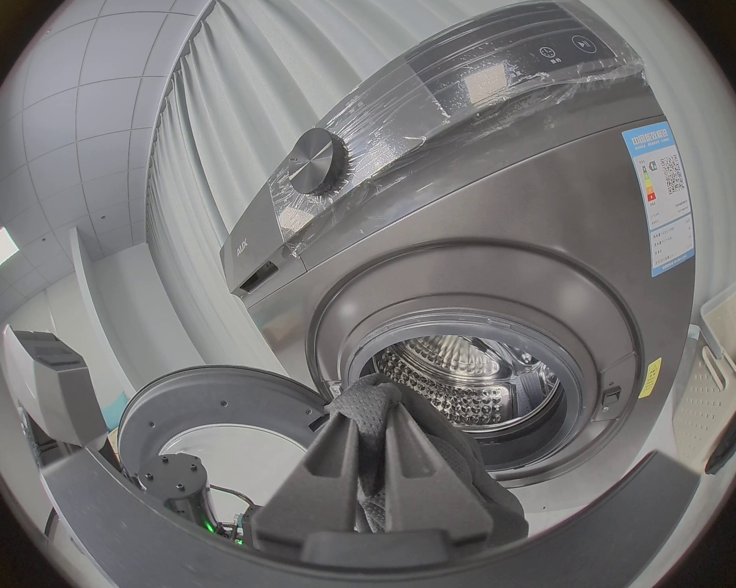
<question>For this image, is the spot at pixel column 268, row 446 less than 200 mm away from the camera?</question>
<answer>No</answer>
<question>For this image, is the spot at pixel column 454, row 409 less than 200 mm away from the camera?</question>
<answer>No</answer>
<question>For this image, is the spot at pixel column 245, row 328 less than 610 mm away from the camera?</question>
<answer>No</answer>
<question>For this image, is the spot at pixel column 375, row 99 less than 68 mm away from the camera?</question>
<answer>No</answer>
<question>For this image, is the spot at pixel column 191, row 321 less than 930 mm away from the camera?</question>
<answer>No</answer>
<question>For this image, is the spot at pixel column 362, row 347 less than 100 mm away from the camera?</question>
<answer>No</answer>
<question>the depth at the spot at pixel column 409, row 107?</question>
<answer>113 mm</answer>
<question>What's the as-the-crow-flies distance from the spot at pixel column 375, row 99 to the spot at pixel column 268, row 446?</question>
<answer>446 mm</answer>
